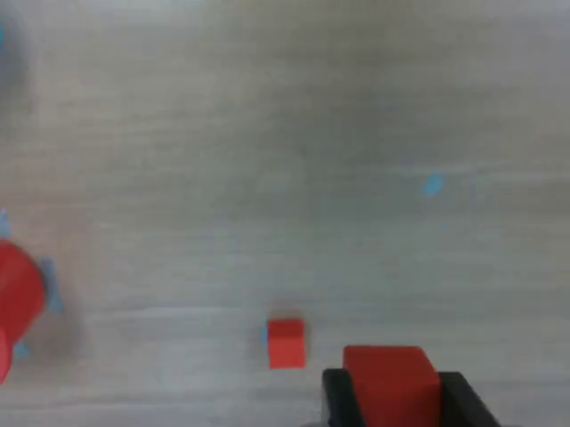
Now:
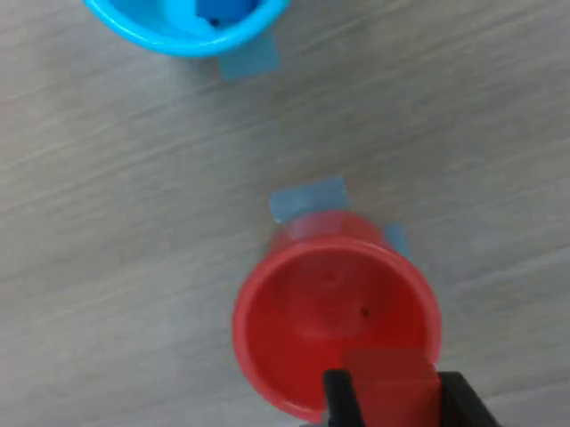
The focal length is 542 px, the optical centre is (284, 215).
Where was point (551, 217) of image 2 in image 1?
[168, 287]
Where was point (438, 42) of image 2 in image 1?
[92, 137]
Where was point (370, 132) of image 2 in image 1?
[32, 189]
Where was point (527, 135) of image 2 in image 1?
[156, 224]
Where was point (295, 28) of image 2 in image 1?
out of view
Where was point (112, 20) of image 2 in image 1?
out of view
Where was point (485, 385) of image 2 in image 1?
[106, 399]
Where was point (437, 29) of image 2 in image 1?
[92, 128]
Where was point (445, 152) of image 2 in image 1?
[92, 220]
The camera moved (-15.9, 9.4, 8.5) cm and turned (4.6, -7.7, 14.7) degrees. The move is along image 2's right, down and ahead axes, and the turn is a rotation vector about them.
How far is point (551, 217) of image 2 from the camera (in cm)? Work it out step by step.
Same point in image 1: (168, 287)
Lens distortion: small
Corrected for the turn = (168, 287) rotated by (-4.6, 7.7, -14.7) degrees = (268, 348)
Parallax in x = 268 − 551 = -283 px
Pixels from centre = 268 − 284 = -16 px
Depth = (focal length × move right − pixels from centre × move ahead) ÷ parallax = (542 × (-15.9) − (-16) × 8.5) ÷ (-283) = (-8617.8 − (-136)) ÷ (-283) = -8481.8 ÷ (-283) = 30.0 cm
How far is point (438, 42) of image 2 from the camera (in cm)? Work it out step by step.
Same point in image 1: (92, 137)
Lens distortion: small
Corrected for the turn = (92, 137) rotated by (-4.6, 7.7, -14.7) degrees = (163, 223)
Parallax in x = 163 − 438 = -275 px
Pixels from centre = 163 − 284 = -121 px
Depth = (focal length × move right − pixels from centre × move ahead) ÷ parallax = (542 × (-15.9) − (-121) × 8.5) ÷ (-275) = (-8617.8 − (-1028.5)) ÷ (-275) = -7589.3 ÷ (-275) = 27.6 cm
